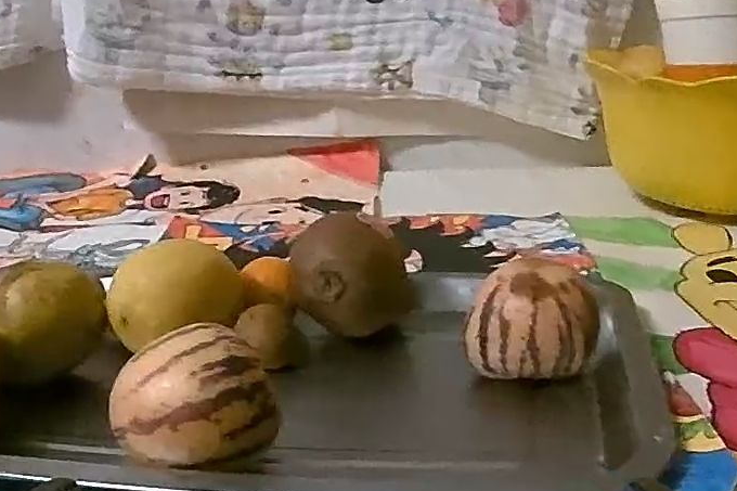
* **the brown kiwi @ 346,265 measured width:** 2.0 inches
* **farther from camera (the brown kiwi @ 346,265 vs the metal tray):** The brown kiwi
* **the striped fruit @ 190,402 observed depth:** 9.2 inches
